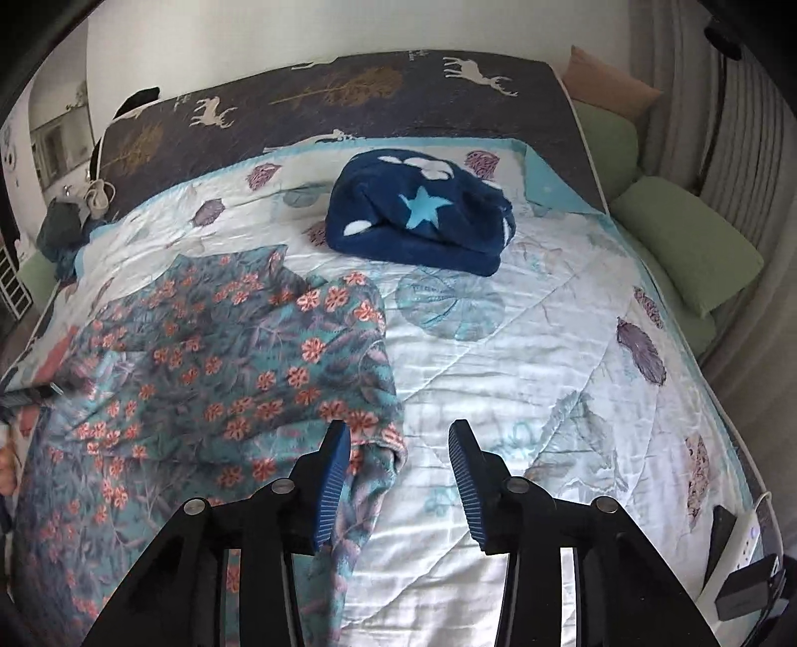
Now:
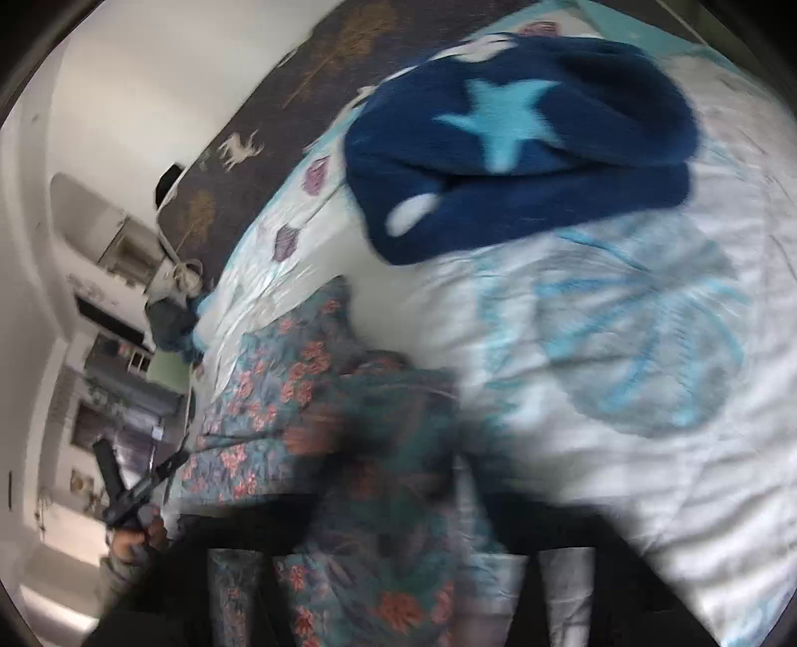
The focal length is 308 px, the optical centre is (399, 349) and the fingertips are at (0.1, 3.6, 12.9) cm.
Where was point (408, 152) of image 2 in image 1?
[379, 200]
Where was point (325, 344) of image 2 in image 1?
[259, 277]
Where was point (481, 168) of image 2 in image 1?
[402, 223]
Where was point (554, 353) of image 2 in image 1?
[401, 305]
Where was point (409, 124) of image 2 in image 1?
[386, 189]
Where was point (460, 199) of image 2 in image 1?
[380, 232]
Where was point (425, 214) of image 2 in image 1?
[362, 231]
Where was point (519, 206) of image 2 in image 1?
[406, 247]
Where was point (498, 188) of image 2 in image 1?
[400, 235]
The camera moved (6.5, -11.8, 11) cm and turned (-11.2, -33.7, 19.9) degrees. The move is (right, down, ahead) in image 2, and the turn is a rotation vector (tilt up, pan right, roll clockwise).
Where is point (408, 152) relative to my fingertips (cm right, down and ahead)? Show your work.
Match in image 1: (379, 200)
Lens distortion: too large to triangulate
Depth ≈ 11.9 cm
Right of the camera ≈ 0.4 cm
Down from the camera ≈ -9.0 cm
Offset = (right, down, depth) − fingertips = (0.4, -9.0, 11.9) − (0.1, 3.6, 12.9) = (0.3, -12.6, -1.0) cm
Would closing now pinch that exact spot? no
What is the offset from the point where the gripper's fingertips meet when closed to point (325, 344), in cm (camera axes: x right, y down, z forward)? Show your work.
Match in image 1: (259, 277)
Lens distortion: small
With the camera's turn undone = (259, 277) rotated by (11.2, 33.7, -19.9) degrees = (419, 240)
Parallax in y = 240 − 344 = -104 px
Pixels from centre = 240 − 349 = -109 px
Depth = (focal length × move down − pixels from centre × move ahead) / parallax = (308 × (-11.8) − (-109) × 11) / (-104) = (-3634.4 − (-1199)) / (-104) = -2435.4 / (-104) = 23.4 cm
Right of the camera ≈ -5.8 cm
Down from the camera ≈ -0.4 cm
Offset = (right, down, depth) − fingertips = (-5.8, -0.4, 23.4) − (0.1, 3.6, 12.9) = (-5.9, -4.0, 10.5) cm
Would closing now pinch that exact spot? no
